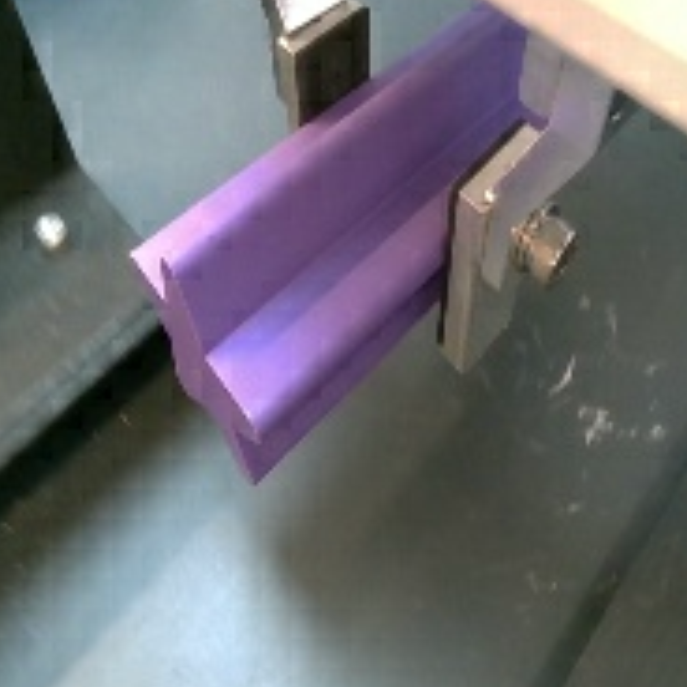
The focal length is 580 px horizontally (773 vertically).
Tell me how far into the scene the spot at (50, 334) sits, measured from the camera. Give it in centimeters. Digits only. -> 19.5
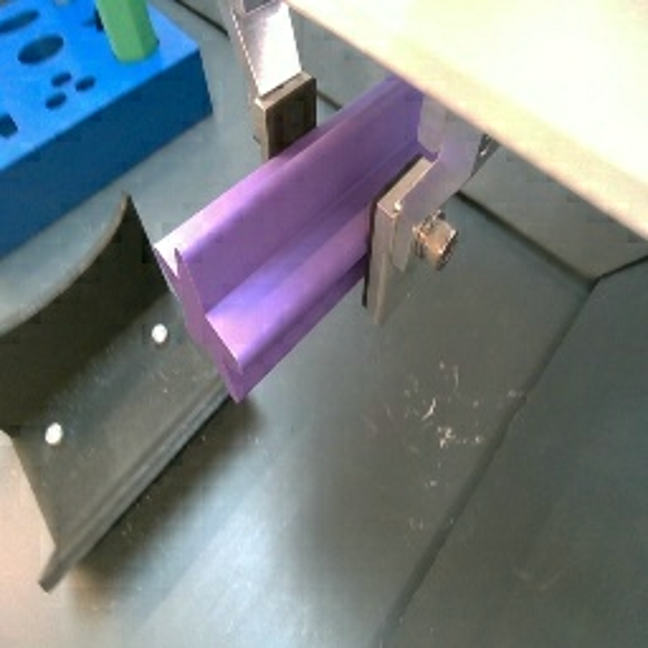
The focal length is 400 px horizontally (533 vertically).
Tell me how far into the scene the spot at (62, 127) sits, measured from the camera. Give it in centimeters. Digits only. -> 31.5
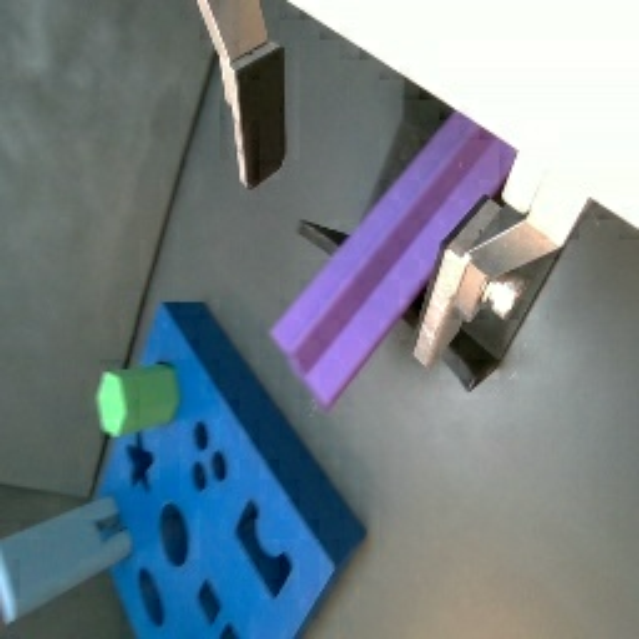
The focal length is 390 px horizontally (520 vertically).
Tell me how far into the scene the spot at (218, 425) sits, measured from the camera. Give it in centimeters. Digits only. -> 31.6
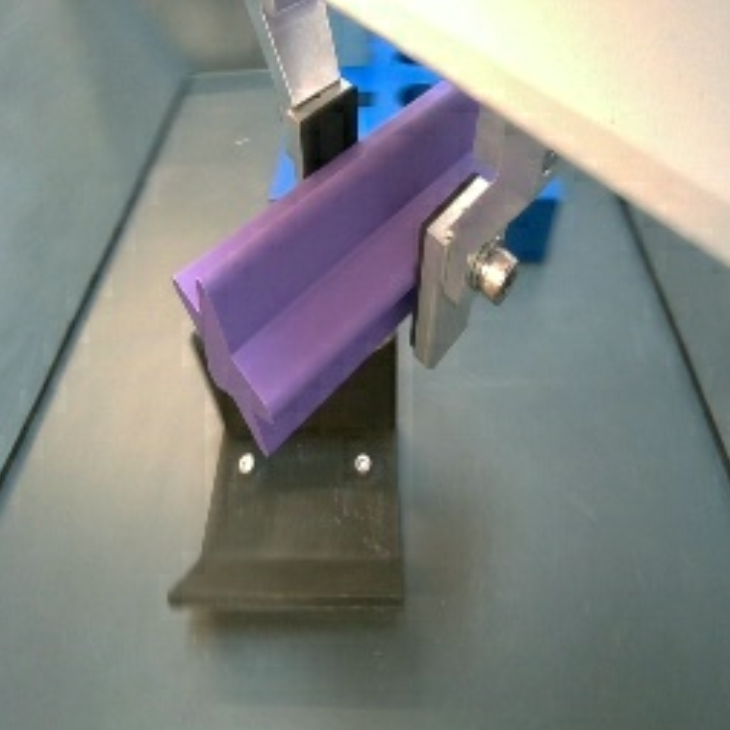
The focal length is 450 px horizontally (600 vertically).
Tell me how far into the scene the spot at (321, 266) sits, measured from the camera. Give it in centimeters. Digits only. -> 12.4
